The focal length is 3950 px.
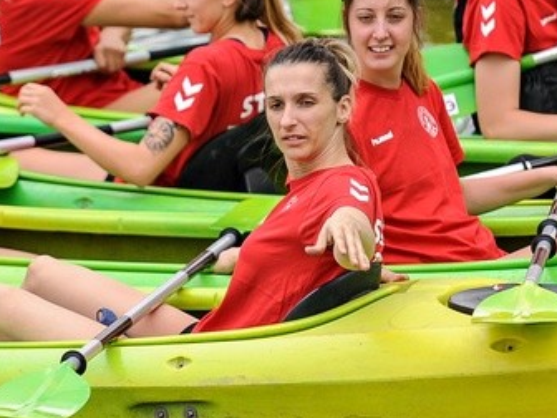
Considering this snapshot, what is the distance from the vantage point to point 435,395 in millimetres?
10922

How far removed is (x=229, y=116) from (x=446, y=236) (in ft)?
5.26

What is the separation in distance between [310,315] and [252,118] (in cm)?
241

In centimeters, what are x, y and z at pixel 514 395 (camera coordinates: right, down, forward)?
(65, 51, 1087)

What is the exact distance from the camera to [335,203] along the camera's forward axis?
1030 centimetres

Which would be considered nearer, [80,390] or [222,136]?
[80,390]

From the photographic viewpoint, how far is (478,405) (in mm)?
10933

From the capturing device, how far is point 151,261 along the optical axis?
1346cm

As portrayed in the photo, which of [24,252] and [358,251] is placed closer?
[358,251]

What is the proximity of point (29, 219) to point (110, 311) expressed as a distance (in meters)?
2.12

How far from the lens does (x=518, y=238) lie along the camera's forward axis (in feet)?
42.5

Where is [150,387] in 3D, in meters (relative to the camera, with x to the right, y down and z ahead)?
(-0.36, 0.50, 11.11)

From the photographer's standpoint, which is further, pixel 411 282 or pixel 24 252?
pixel 24 252

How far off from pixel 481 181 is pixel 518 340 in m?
1.81

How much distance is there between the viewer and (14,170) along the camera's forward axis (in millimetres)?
14120

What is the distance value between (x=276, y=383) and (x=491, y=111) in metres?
3.41

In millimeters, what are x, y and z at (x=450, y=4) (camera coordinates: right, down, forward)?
(981, -1171, 22644)

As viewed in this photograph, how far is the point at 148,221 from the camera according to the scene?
43.6 feet

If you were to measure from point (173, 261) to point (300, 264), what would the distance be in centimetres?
256

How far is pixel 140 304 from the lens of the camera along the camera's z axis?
1135 cm

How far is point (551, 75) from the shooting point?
1441cm
